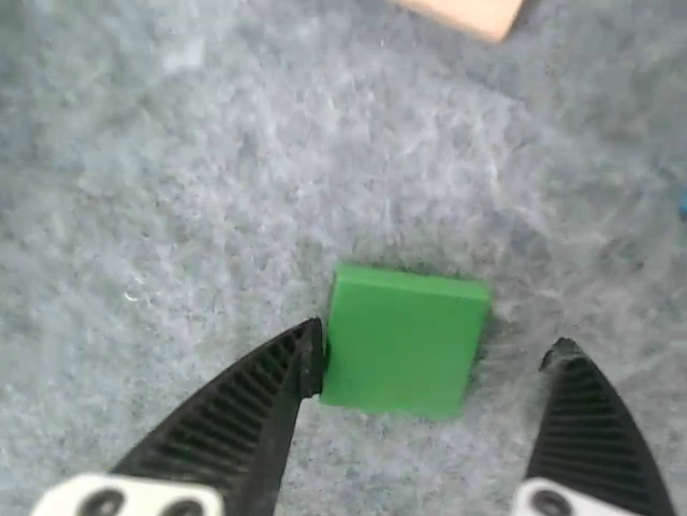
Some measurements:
The physical width of the green square comes out to 3.6cm.
The range from the camera to the green square is 11.3cm.
